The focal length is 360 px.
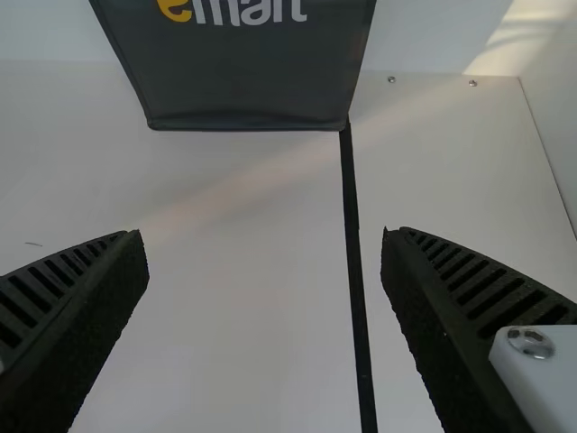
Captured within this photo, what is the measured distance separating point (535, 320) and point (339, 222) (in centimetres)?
40.4

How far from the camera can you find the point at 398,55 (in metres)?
0.572

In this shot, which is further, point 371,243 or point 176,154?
point 176,154

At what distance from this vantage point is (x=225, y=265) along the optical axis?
0.442 metres

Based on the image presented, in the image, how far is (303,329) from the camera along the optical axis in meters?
0.414

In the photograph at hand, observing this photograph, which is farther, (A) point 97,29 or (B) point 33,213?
(A) point 97,29

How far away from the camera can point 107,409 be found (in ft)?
1.214

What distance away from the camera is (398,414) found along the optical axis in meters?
0.381

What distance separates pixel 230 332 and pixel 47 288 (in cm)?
34.7

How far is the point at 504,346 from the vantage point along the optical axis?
0.063 metres

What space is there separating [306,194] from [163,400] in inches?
11.79

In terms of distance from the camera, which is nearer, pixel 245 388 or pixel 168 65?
pixel 245 388

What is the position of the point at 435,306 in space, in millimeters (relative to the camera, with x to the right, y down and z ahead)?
(33, 20, 80)

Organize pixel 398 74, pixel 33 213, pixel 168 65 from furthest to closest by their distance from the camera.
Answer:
pixel 398 74, pixel 33 213, pixel 168 65

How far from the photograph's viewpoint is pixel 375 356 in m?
0.405

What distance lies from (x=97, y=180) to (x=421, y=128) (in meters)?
0.482

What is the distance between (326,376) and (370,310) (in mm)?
92

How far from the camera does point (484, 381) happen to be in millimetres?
62

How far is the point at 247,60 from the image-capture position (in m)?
0.410

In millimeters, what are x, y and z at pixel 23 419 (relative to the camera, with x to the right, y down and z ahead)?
(-48, 37, 63)

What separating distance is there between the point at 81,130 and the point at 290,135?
309 mm

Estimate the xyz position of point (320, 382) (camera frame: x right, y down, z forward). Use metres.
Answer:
(0.035, 0.184, 0.391)

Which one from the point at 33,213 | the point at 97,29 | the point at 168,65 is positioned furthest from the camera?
the point at 97,29
